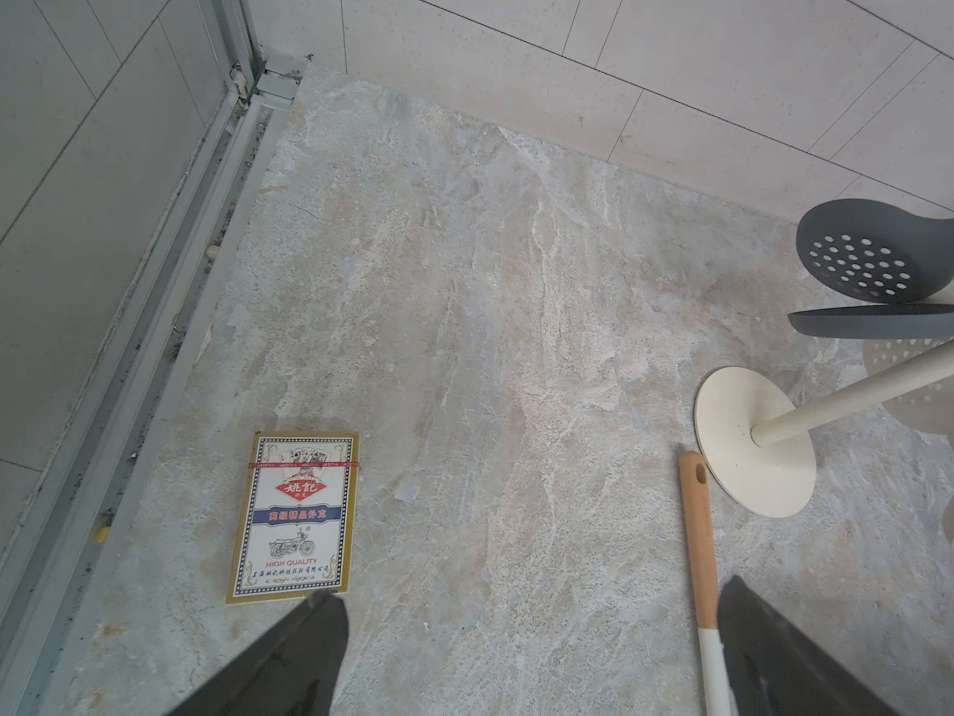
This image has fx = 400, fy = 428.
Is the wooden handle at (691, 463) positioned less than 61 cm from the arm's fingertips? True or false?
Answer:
True
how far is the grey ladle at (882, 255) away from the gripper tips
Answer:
Approx. 32.6 cm
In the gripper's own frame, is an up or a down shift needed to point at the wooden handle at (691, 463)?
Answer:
Down
